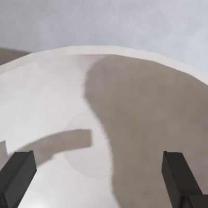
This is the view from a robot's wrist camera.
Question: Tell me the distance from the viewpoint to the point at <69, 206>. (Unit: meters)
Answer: 0.164 meters.

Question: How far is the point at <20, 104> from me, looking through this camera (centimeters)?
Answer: 11.2 centimeters.

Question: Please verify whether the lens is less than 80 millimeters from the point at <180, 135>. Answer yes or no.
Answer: No.

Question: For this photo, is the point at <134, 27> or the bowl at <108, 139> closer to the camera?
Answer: The point at <134, 27>.

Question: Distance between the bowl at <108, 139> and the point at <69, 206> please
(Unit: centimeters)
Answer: 6.8 centimeters.

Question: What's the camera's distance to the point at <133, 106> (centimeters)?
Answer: 13.3 centimeters.

